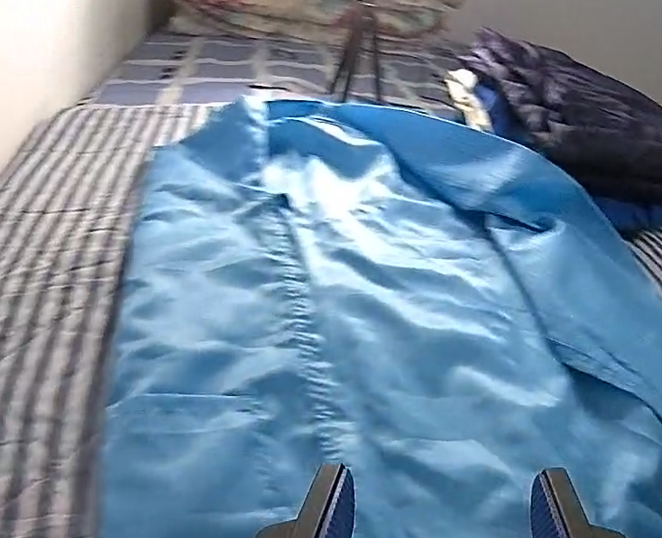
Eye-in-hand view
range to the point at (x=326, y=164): 63.9 centimeters
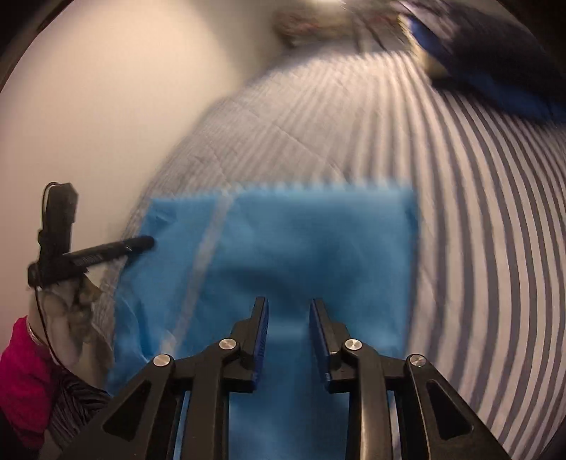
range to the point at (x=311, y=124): 23.5 centimeters
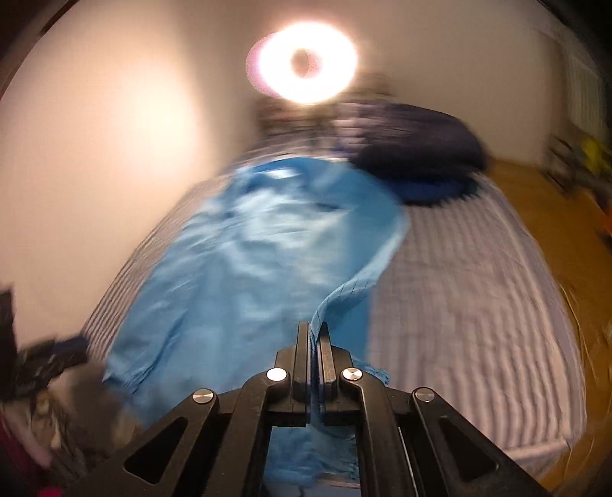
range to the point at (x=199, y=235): 54.5 centimeters
